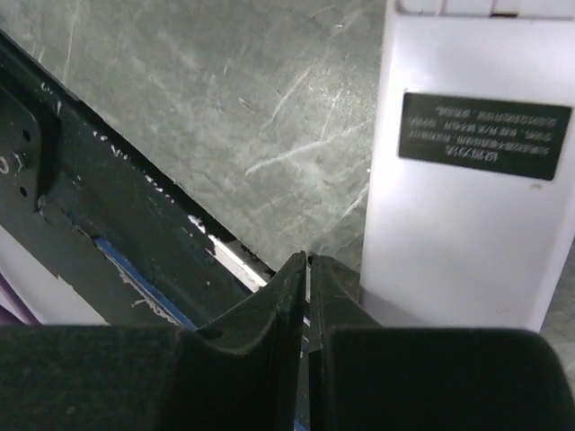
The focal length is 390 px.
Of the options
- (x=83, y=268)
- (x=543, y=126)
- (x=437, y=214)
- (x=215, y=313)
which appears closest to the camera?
(x=543, y=126)

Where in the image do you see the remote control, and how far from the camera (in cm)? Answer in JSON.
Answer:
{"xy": [474, 206], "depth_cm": 9.6}

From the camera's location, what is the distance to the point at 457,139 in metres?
0.09

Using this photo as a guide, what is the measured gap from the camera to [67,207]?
0.23 metres

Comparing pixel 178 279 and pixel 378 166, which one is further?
pixel 178 279

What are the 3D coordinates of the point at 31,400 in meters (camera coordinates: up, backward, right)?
(-0.014, -0.032, -0.020)

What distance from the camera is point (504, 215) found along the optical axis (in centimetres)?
9.2

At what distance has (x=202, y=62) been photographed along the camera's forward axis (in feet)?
0.48

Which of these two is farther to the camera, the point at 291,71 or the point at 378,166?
the point at 291,71

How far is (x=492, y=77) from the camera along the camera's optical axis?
0.08 meters

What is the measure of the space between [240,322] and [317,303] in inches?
0.85

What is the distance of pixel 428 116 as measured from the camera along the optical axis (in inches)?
3.68

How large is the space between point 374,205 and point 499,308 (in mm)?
45

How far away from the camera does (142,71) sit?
0.16m

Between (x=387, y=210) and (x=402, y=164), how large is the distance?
0.047 feet

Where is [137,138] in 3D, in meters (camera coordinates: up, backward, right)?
(0.035, -0.182, -0.067)

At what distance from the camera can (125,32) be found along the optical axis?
161 millimetres

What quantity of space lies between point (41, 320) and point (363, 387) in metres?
0.34
